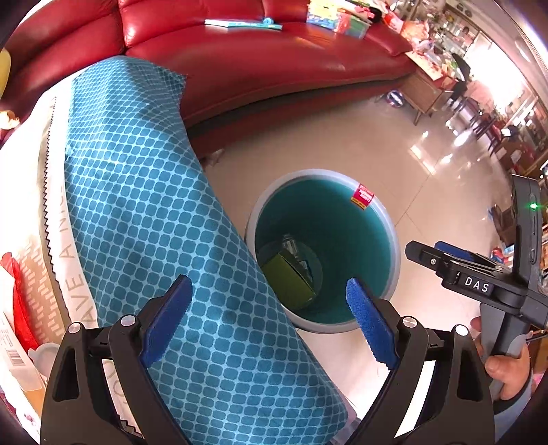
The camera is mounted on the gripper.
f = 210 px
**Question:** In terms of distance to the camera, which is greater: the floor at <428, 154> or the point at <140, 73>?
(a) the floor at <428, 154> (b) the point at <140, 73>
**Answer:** (a) the floor at <428, 154>

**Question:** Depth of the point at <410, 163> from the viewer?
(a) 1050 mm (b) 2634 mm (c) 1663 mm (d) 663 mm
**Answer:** (a) 1050 mm

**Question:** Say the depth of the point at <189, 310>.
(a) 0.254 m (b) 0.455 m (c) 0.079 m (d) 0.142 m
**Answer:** (d) 0.142 m

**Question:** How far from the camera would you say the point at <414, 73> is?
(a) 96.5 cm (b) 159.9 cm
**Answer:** (a) 96.5 cm

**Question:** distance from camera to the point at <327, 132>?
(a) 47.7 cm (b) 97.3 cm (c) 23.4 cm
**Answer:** (b) 97.3 cm

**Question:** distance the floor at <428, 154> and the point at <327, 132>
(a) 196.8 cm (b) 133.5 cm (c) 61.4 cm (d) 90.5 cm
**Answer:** (d) 90.5 cm

